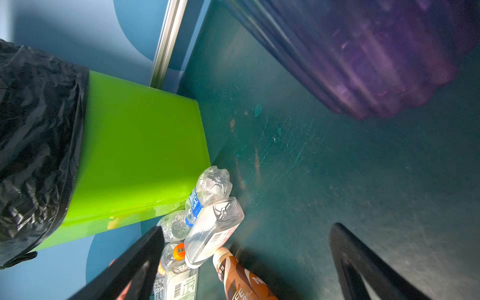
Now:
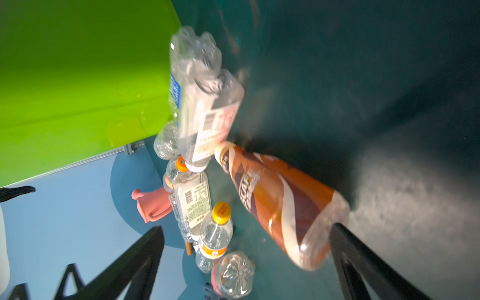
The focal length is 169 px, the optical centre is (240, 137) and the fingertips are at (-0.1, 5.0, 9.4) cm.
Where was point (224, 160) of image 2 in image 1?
[221, 269]
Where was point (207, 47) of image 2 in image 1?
[224, 184]
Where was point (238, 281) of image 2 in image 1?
out of view
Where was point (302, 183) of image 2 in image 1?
out of view
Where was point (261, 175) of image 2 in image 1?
[248, 297]
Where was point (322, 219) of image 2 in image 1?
out of view
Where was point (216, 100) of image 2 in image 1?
[224, 225]
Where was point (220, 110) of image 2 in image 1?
[226, 230]
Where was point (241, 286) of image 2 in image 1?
out of view
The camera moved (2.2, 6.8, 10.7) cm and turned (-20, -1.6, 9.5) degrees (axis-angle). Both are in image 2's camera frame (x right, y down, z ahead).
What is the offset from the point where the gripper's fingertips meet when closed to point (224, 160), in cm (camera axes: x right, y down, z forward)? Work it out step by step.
In image 1: (221, 269)
Lens distortion: small, but non-square pixels can throw off triangulation
Depth by eye ≈ 21.1 cm
Right of the camera ≈ -2.0 cm
Down from the camera ≈ 2.7 cm
From the fingertips = (right, down, depth) - fingertips = (-2.0, 2.7, 21.1) - (-0.1, 5.0, 9.4) = (-1.9, -2.3, 11.7) cm
Between the fingers? no
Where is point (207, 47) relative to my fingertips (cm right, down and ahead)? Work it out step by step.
In image 1: (224, 184)
Lens distortion: small, but non-square pixels can throw off triangulation
Depth by eye ≈ 19.3 cm
Right of the camera ≈ -3.9 cm
Down from the camera ≈ -9.6 cm
From the fingertips = (right, down, depth) - fingertips = (-3.9, -9.6, 19.3) - (-0.1, 5.0, 9.4) = (-3.8, -14.6, 9.9) cm
Between the fingers? no
